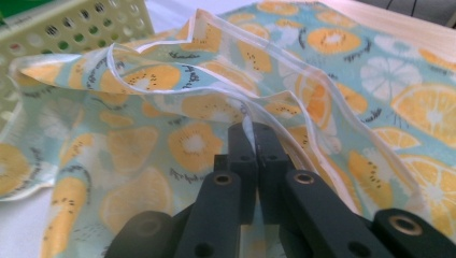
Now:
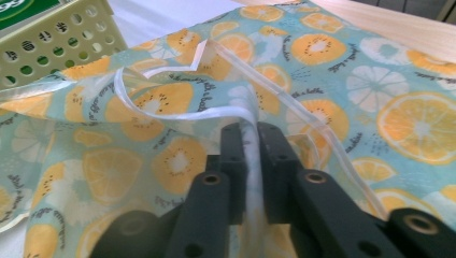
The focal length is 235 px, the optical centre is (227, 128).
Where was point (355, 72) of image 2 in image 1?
[370, 62]
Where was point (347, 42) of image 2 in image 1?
[362, 35]
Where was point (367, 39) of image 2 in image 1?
[380, 35]
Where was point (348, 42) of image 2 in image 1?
[363, 35]
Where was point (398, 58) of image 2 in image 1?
[411, 53]
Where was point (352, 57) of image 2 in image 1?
[367, 49]
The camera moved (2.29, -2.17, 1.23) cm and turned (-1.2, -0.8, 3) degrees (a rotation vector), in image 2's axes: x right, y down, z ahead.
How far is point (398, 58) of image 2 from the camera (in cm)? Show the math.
Match in image 1: (411, 53)
Lens distortion: small
Corrected for the turn = (411, 53) rotated by (1.2, 0.8, -3) degrees = (413, 37)
Parallax in y = 37 − 58 = -21 px
Pixels from centre = 37 − 128 = -91 px
Depth = (focal length × move down − pixels from centre × move ahead) ÷ parallax = (235 × (-2.17) − (-91) × 1.23) ÷ (-21) = (-509.95 − (-111.93)) ÷ (-21) = -398.02 ÷ (-21) = 19.0 cm
